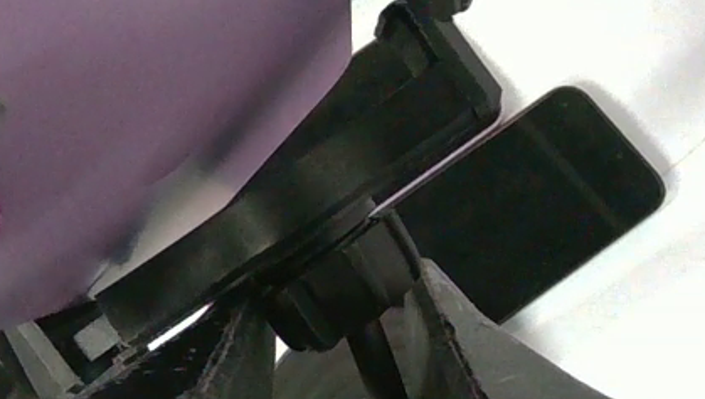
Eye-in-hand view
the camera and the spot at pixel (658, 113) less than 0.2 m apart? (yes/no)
no
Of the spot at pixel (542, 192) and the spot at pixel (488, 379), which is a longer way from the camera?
the spot at pixel (542, 192)
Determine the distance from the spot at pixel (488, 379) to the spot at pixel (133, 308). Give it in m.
~0.062 m
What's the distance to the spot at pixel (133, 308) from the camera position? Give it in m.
~0.119 m
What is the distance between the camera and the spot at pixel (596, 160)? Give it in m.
~0.325 m
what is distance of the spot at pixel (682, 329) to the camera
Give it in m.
~0.310 m
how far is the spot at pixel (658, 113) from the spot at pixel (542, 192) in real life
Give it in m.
~0.070 m
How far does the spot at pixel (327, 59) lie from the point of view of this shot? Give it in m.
~0.113 m
